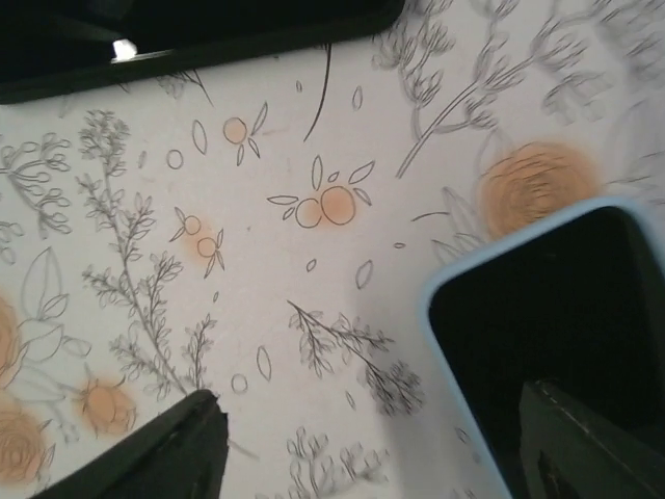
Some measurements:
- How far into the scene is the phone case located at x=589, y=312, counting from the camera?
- 5.0 inches
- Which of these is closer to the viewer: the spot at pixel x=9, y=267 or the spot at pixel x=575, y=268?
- The spot at pixel x=575, y=268
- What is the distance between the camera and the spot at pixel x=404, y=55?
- 5.6 inches
